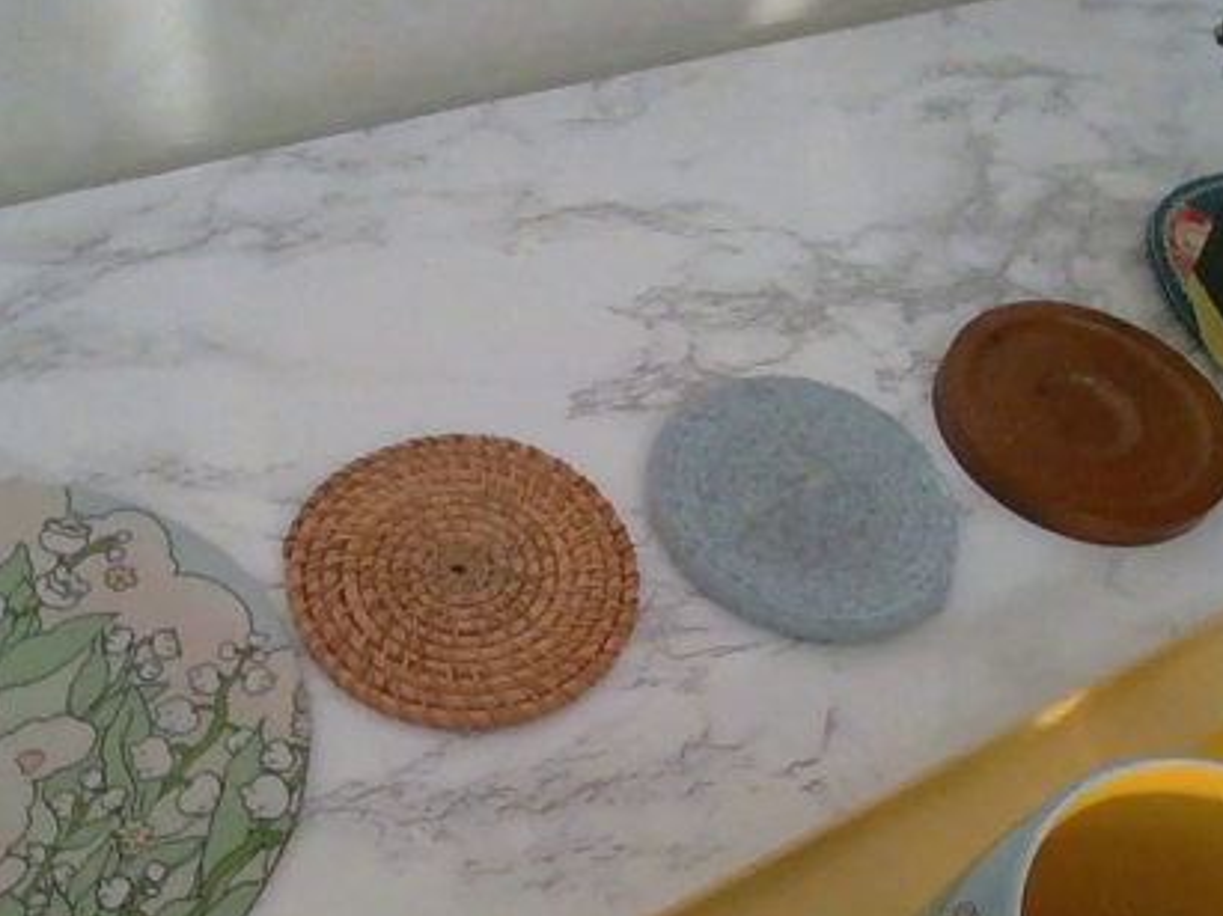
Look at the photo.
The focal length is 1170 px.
Depth of the brown coaster located at column 462, row 572 from the viewer?
Approximately 0.356 m
How wide should I open the fingers to get around the grey coaster located at column 798, row 507?
Approximately 0.103 m
how wide would u say the brown coaster located at column 462, row 572 is
Approximately 0.106 m
How far is it from the brown coaster located at column 462, row 572 over to the grey coaster located at column 798, row 507?
Approximately 0.114 m
